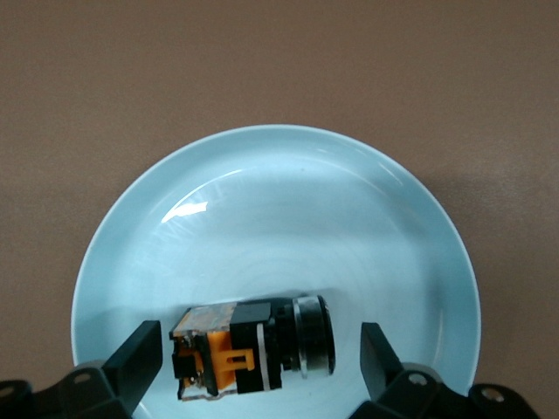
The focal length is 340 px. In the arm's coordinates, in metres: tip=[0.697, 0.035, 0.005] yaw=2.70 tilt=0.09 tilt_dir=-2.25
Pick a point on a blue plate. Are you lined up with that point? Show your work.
Blue plate: pixel (266, 209)
Going straight down, the gripper lands at: (261, 341)
Offset right in the picture: about 0.004 m
Offset up in the picture: about 0.065 m
Picture right, in the arm's axes = (cos(yaw), sin(yaw)) = (cos(2.70), sin(2.70)) = (-0.904, 0.427)
Picture up, in the arm's axes = (-sin(yaw), cos(yaw)) = (-0.427, -0.904)
Move = offset right * picture right + offset up * picture up = 0.004 * (-0.904, 0.427) + 0.065 * (-0.427, -0.904) = (-0.031, -0.057) m
Goal = tip + move = (0.697, 0.035) + (-0.031, -0.057) = (0.666, -0.022) m
Distance to move = sqrt((-0.031)^2 + (-0.057)^2) = 0.065 m
Lined up (within 0.02 m)? 0.065 >= 0.02, so no
